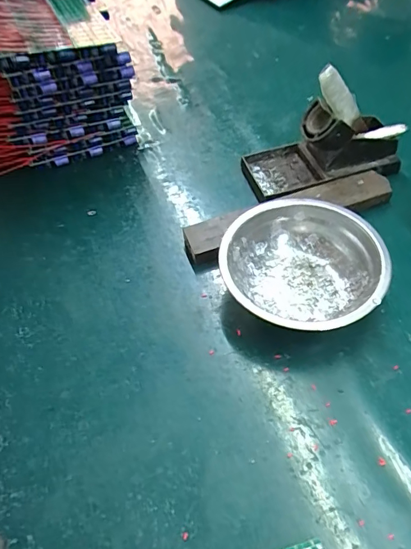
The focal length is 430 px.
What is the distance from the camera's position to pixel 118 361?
0.33m

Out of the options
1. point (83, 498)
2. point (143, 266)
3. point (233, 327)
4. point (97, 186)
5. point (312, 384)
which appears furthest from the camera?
point (97, 186)

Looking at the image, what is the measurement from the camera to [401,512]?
0.26m

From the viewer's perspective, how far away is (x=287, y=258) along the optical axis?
0.38 meters

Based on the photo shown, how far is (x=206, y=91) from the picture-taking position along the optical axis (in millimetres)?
561

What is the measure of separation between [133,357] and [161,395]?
40mm

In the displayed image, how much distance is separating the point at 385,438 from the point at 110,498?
18.4 centimetres

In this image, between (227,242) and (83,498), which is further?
(227,242)

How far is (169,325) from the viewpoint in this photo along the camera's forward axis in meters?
0.35

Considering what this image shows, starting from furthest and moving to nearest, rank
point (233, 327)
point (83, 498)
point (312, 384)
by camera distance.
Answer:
point (233, 327), point (312, 384), point (83, 498)

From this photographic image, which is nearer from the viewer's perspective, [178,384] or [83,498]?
[83,498]

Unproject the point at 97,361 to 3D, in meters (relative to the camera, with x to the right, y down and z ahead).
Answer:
(-0.084, 0.067, 0.334)

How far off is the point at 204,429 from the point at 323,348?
0.11 meters

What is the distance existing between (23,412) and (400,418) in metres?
0.27

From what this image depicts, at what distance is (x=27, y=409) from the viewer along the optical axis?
31.6 cm

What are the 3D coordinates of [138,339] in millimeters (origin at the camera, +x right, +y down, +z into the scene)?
(-54, 52, 345)

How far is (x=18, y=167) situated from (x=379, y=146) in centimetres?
38.1

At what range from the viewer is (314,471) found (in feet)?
0.91

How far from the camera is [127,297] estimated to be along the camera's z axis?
0.37m

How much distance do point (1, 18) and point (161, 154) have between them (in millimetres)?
195

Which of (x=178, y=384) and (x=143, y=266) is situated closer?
(x=178, y=384)

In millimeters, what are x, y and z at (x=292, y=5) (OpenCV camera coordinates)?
(139, -428, 681)

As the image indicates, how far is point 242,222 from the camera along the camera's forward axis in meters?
0.37
